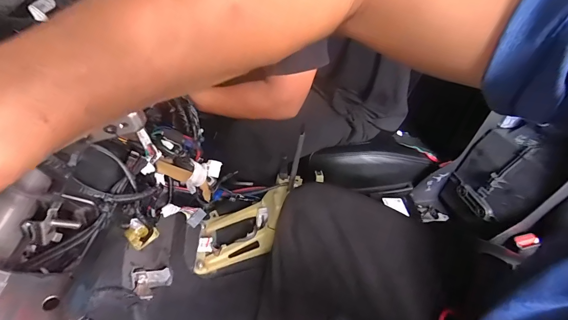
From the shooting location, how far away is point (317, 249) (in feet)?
1.621

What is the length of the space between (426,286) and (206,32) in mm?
432

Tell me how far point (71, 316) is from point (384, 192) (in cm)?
79.9

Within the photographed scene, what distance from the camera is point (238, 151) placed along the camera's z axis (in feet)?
2.199

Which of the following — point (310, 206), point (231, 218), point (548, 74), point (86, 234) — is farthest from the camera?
point (231, 218)

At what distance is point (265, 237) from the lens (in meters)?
0.686

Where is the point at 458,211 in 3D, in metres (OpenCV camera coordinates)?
(0.489, 0.143, 0.865)

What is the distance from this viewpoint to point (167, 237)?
635mm

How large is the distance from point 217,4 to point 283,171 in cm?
54.8

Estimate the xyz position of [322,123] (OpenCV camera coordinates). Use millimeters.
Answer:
(102, -97, 826)

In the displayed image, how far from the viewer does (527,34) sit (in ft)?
0.515

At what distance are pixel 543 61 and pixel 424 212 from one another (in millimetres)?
792

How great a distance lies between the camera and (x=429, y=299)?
1.367ft

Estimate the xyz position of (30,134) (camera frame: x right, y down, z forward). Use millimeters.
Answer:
(-99, -10, 121)

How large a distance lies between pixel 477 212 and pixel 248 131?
619 mm

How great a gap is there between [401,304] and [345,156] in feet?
1.524

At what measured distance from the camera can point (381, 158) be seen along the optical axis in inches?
32.50

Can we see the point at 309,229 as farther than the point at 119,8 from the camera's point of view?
Yes

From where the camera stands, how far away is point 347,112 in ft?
2.641

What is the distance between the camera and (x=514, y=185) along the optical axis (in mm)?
699

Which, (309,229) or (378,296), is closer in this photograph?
(378,296)

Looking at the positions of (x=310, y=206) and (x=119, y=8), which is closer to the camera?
(x=119, y=8)

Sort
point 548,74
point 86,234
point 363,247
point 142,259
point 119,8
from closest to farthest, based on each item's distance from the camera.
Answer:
point 119,8, point 548,74, point 86,234, point 363,247, point 142,259
